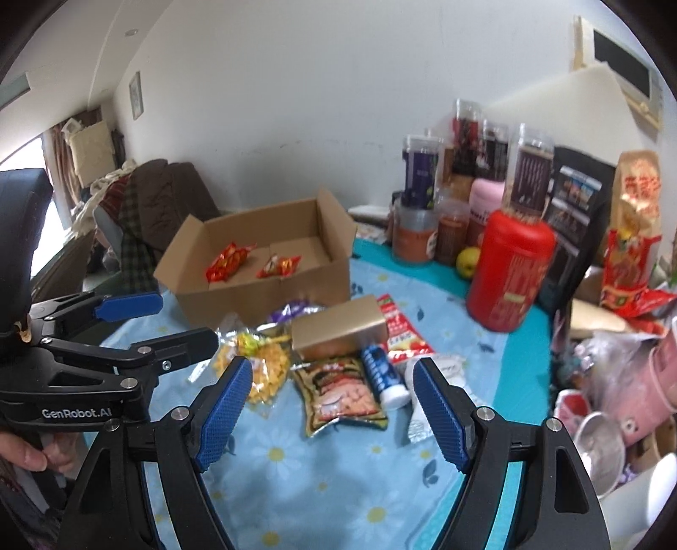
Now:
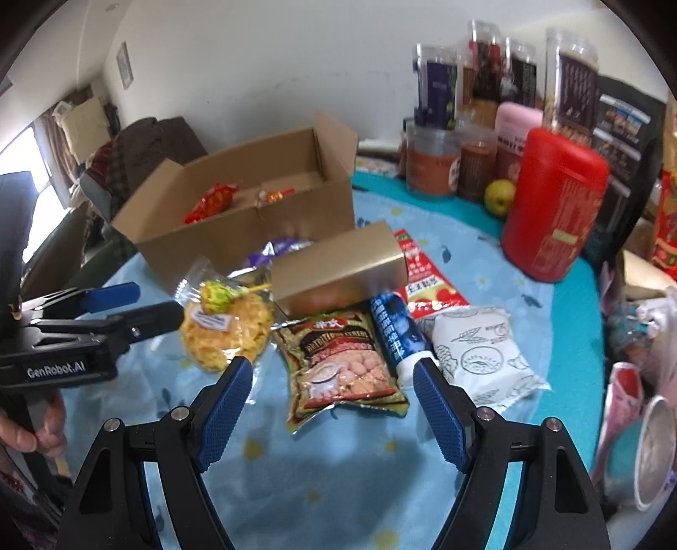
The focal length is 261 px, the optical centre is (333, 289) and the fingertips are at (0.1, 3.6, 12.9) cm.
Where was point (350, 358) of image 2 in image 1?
[348, 388]
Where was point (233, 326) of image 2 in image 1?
[261, 366]
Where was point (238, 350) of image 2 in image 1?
[266, 384]
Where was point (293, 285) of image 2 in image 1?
[307, 339]
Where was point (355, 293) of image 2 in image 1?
[350, 345]
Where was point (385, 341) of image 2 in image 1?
[372, 378]
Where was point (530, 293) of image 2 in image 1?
[486, 342]
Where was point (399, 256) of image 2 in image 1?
[382, 321]
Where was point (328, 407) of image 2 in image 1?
[333, 421]
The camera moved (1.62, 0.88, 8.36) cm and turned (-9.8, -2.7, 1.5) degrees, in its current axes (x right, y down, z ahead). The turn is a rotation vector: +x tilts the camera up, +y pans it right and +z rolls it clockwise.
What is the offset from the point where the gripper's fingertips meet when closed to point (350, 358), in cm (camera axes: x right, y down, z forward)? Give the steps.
Match in image 1: (348, 388)
Lens distortion: too large to triangulate
Depth ≈ 16.1 cm
Right of the camera ≈ 1.1 cm
Down from the camera ≈ 4.4 cm
From the fingertips = (right, down, depth) - fingertips = (1.1, 4.4, 16.1) - (0.1, 3.6, 12.9) = (1.0, 0.8, 3.2) cm
Between the fingers? no
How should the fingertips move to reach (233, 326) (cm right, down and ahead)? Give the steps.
Match in image 1: (261, 366)
Lens distortion: small
With the camera's turn undone = (261, 366) rotated by (9.8, 2.7, -1.5) degrees = (278, 320)
Shift in x = 278 - 233 = 45 px
Pixels from centre = 278 - 333 = -55 px
Depth = (focal length × move right - pixels from centre × move ahead) / shift = (261 × 1.62 - (-55) × 8.36) / 45 = (422.82 - (-459.8)) / 45 = 882.62 / 45 = 19.6 cm
Right of the camera ≈ -8.0 cm
Down from the camera ≈ 3.0 cm
From the fingertips = (right, down, depth) - fingertips = (-8.0, 3.0, 19.6) - (0.1, 3.6, 12.9) = (-8.1, -0.6, 6.7) cm
Between the fingers? no
